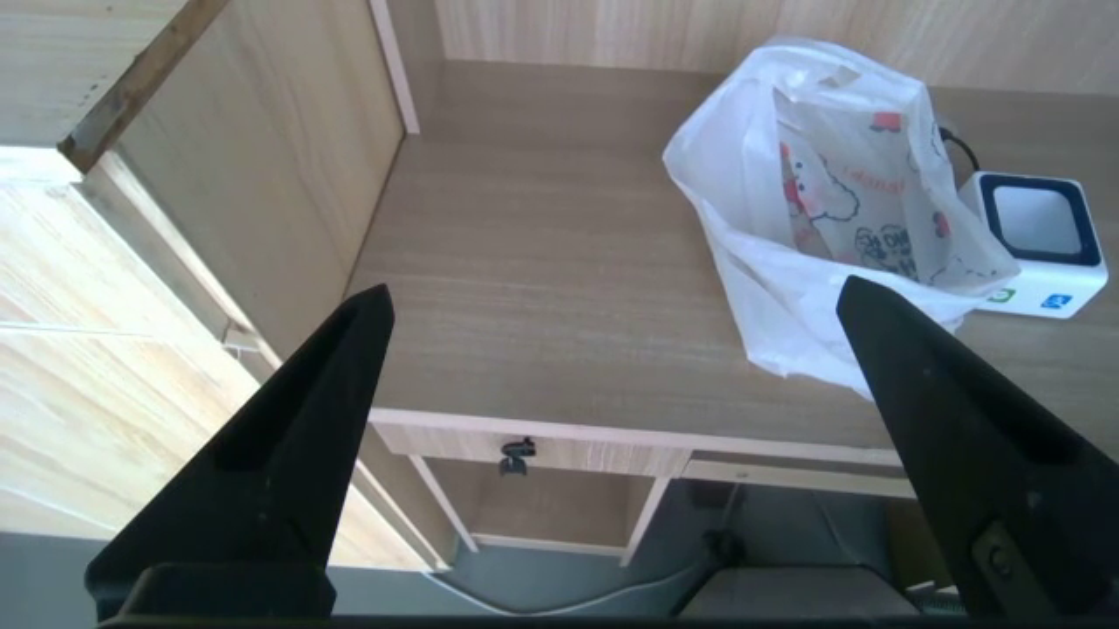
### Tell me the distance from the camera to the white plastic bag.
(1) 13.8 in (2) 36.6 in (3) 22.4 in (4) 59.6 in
3

